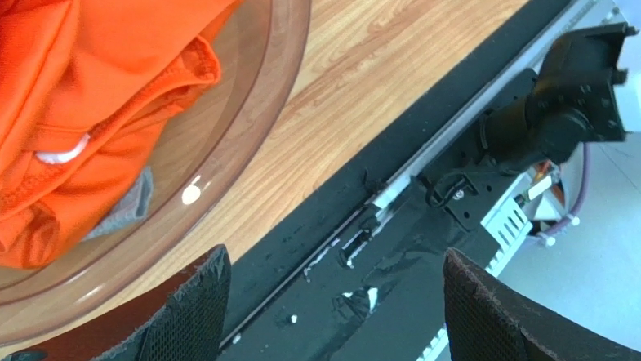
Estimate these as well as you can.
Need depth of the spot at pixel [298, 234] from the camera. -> It's 42 cm away.
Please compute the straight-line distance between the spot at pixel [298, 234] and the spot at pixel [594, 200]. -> My estimate is 34 cm.
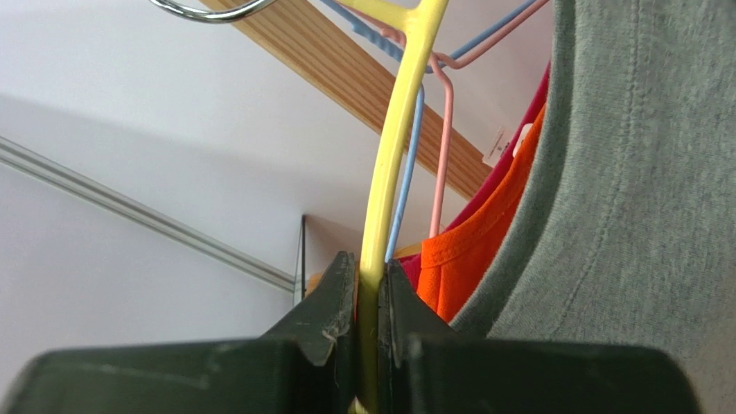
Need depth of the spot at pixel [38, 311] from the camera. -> It's 75 cm away.
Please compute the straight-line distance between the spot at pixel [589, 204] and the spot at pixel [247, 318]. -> My estimate is 100 cm.
